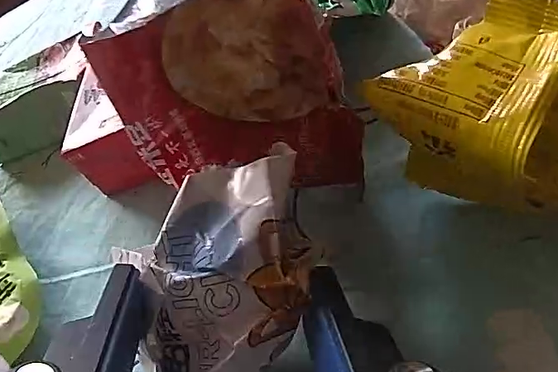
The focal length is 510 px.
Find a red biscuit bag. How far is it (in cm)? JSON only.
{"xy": [242, 93], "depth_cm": 13.0}
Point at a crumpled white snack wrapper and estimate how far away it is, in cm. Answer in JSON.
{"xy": [233, 283], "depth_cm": 10.3}
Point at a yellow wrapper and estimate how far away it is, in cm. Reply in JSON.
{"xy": [515, 109], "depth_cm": 8.7}
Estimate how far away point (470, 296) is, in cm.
11.1
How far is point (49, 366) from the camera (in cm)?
7.7
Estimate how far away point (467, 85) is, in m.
0.10
